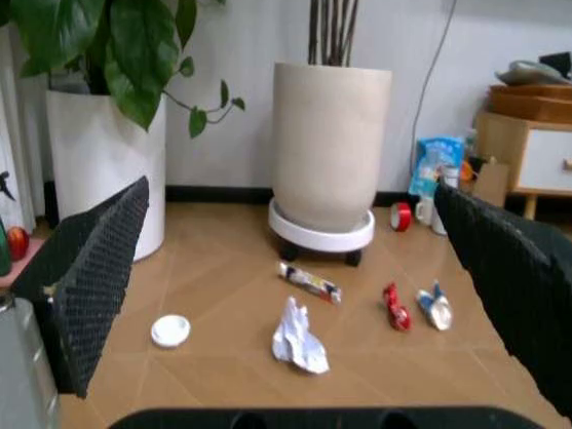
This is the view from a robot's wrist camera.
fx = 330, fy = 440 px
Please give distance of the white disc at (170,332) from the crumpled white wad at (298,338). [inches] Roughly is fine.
Approx. 12 in.
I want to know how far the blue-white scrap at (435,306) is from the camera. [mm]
Approx. 911 mm.
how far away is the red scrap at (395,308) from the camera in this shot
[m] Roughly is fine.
Approx. 0.91 m.
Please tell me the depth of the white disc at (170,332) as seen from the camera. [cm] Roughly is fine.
Approx. 82 cm.
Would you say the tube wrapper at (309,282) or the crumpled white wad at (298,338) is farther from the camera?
The tube wrapper.
